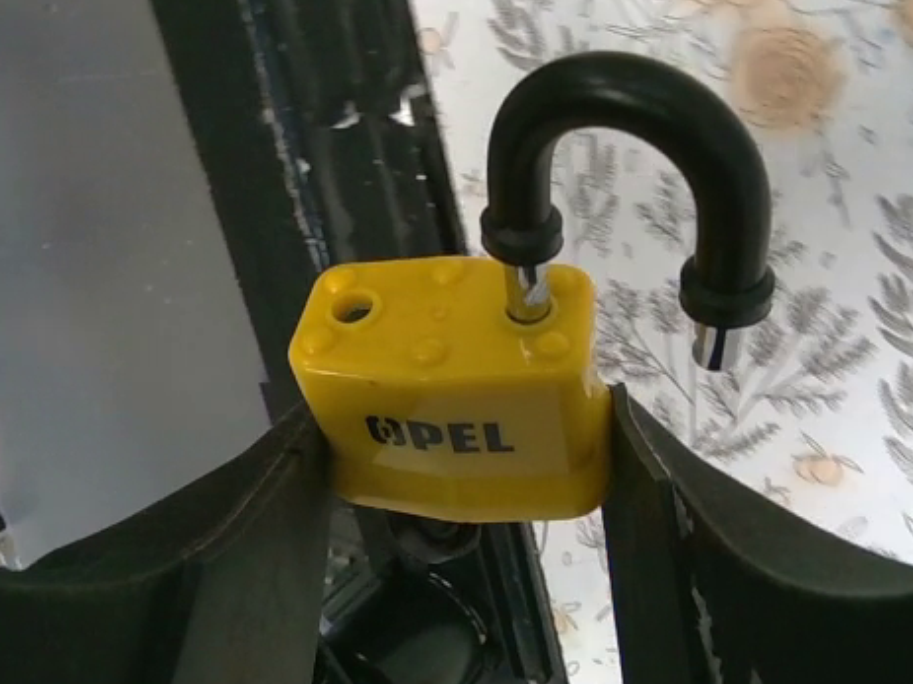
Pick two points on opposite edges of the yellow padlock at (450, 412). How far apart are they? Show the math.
Real span: about 4.3 cm
Opposite edges: (450, 257), (450, 519)
Apparent span = 519 - 257 = 262 px
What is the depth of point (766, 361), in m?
0.24
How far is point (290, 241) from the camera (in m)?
0.33
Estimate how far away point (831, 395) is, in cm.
23.2
